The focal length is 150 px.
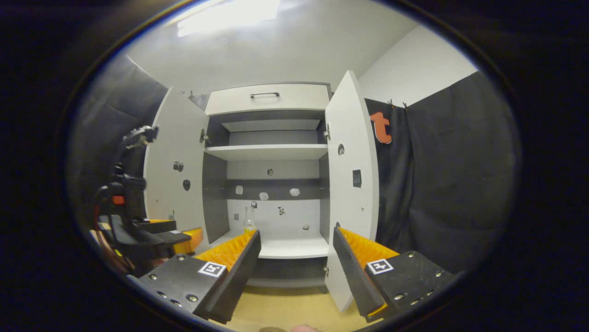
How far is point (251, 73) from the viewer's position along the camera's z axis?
177.9 centimetres

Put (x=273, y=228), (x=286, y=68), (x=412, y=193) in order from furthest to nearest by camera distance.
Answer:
(x=286, y=68), (x=412, y=193), (x=273, y=228)

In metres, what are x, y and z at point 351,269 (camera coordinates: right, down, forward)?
(0.042, 0.083, 0.080)

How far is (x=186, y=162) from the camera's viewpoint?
37.3 centimetres

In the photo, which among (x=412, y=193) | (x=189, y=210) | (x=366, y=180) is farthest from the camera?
(x=412, y=193)

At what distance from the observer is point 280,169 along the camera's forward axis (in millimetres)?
768

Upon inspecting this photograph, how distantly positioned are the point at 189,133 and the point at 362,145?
493 mm

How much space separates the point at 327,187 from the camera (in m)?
0.620

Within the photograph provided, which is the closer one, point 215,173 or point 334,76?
point 215,173

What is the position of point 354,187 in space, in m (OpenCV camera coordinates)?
(0.135, 0.047, 0.313)

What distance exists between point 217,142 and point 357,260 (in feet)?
2.260

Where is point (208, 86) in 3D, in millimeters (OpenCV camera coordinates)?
(-1510, -1640, 1847)

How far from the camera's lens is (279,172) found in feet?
2.514

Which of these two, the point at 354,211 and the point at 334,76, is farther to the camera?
the point at 334,76

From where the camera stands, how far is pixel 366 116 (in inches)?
10.11

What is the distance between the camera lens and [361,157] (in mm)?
280

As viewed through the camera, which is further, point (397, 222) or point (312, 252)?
point (397, 222)

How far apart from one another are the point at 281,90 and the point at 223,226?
0.775m

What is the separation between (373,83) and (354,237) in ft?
7.328

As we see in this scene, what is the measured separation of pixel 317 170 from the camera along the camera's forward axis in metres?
0.782

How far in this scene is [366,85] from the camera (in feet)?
5.429

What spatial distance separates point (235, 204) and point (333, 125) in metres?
0.643

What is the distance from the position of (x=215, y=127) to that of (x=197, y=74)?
6.992ft
